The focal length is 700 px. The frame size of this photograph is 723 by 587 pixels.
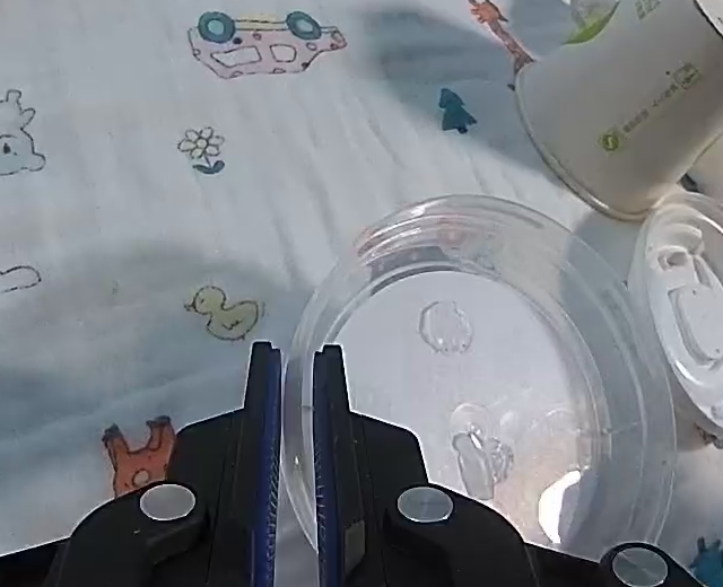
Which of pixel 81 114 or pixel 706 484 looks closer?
pixel 81 114

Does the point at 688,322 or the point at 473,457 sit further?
the point at 688,322

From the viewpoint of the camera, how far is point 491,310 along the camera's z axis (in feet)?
0.53

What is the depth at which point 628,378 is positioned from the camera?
0.17 meters

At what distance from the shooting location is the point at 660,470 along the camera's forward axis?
0.525 ft

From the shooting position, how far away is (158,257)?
171 millimetres

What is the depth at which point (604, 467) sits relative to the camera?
0.516 feet

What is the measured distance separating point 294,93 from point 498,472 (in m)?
0.13

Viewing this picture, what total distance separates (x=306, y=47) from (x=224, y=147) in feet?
0.17

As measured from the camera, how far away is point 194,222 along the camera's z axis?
0.18 m

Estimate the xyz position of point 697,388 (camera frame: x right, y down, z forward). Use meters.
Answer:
(0.120, 0.037, 0.228)

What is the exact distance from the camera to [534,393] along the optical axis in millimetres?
157

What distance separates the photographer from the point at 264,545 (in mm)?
78

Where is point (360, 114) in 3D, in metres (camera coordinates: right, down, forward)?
(0.000, -0.057, 0.219)

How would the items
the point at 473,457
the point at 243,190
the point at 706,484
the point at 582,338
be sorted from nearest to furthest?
1. the point at 473,457
2. the point at 582,338
3. the point at 243,190
4. the point at 706,484

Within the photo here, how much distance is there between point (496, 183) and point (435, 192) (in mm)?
27

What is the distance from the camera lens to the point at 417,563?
0.08 m

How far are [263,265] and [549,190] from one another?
0.12 meters

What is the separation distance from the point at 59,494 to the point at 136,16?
5.60 inches

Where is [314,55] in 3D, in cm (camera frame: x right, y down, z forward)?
(-1.5, -7.8, 22.0)

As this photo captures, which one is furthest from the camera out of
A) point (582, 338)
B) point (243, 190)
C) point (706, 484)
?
point (706, 484)

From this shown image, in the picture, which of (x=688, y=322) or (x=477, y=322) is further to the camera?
(x=688, y=322)

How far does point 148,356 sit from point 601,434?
0.11 m
